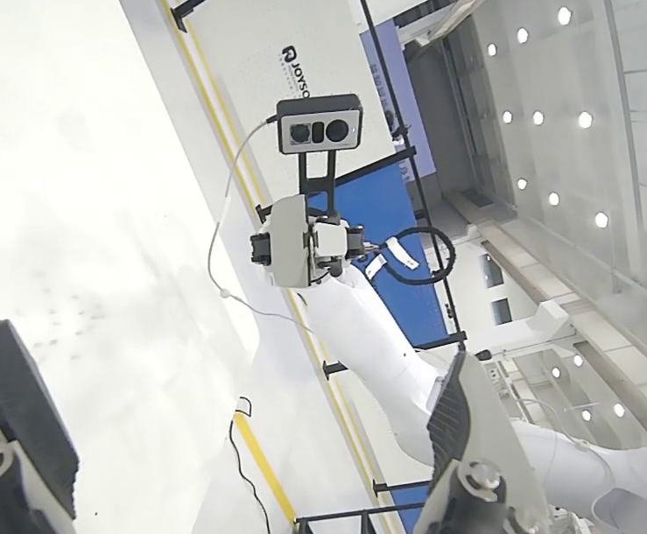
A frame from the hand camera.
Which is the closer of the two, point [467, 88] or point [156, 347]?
That's point [156, 347].
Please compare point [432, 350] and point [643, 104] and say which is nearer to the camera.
Point [432, 350] is the nearer one.
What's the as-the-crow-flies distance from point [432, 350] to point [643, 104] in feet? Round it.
That's roughly 14 feet.
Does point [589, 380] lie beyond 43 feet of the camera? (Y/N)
N
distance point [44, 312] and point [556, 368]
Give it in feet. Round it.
It's about 23 feet.
